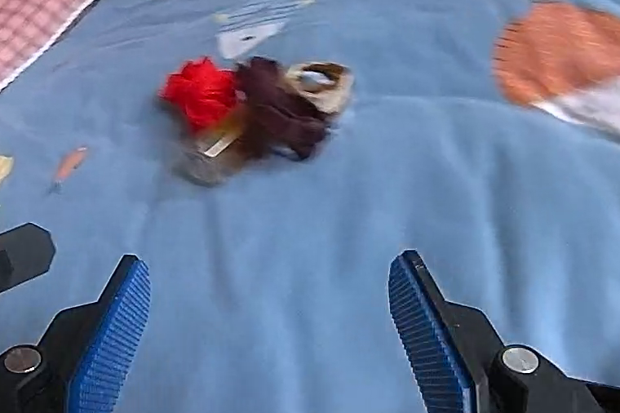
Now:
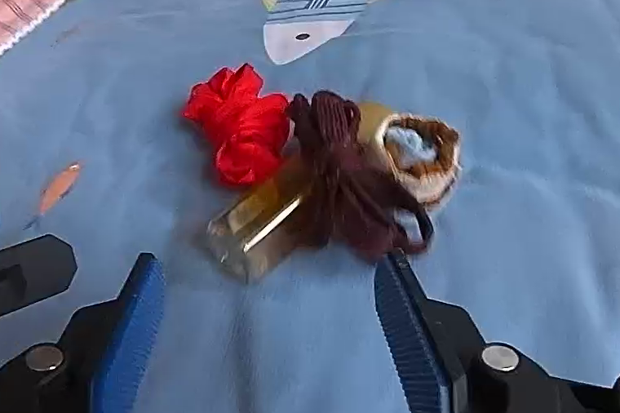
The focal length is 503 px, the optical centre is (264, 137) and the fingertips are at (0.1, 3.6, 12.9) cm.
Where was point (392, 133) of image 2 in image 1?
[303, 74]
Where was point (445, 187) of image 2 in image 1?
[342, 102]
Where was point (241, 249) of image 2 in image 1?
[208, 163]
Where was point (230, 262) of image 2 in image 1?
[201, 176]
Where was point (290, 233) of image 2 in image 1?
[242, 150]
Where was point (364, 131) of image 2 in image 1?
[284, 75]
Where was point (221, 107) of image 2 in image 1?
[188, 83]
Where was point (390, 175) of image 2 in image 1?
[301, 96]
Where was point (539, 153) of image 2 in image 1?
[418, 83]
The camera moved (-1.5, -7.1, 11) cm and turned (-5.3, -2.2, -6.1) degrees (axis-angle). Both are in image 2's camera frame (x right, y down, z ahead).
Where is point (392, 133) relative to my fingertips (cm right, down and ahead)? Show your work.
Match in image 1: (303, 74)
Lens distortion: small
Corrected for the turn = (303, 74) rotated by (5.3, 2.2, 6.1) degrees = (332, 31)
Disparity in y = 31 - 133 = -102 px
Pixels from centre = 31 - 137 = -106 px
Depth = (focal length × move down - pixels from centre × move ahead) / disparity = (503 × (-7.1) - (-106) × 11) / (-102) = (-3571.3 - (-1166)) / (-102) = -2405.3 / (-102) = 23.6 cm
Right of the camera = (x - centre x) × depth / focal length = (392 - 264) × 23.6 / 503 = 6.0 cm
Down from the camera = (y - centre y) × depth / focal length = (133 - 137) × 23.6 / 503 = -0.2 cm
Offset = (right, down, depth) - fingertips = (6.0, -0.2, 23.6) - (0.1, 3.6, 12.9) = (5.9, -3.8, 10.7) cm
If I closed now, would that point be between the fingertips? no
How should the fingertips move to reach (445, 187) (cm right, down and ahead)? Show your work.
Match in image 1: (342, 102)
Lens distortion: small
Corrected for the turn = (342, 102) rotated by (5.3, 2.2, 6.1) degrees = (369, 64)
Disparity in y = 64 - 187 = -123 px
Pixels from centre = 64 - 137 = -73 px
Depth = (focal length × move down - pixels from centre × move ahead) / disparity = (503 × (-7.1) - (-73) × 11) / (-123) = (-3571.3 - (-803)) / (-123) = -2768.3 / (-123) = 22.5 cm
Right of the camera ≈ 8.5 cm
Down from the camera ≈ 2.4 cm
Offset = (right, down, depth) - fingertips = (8.5, 2.4, 22.5) - (0.1, 3.6, 12.9) = (8.4, -1.2, 9.6) cm
If I closed now, would that point be between the fingertips? no
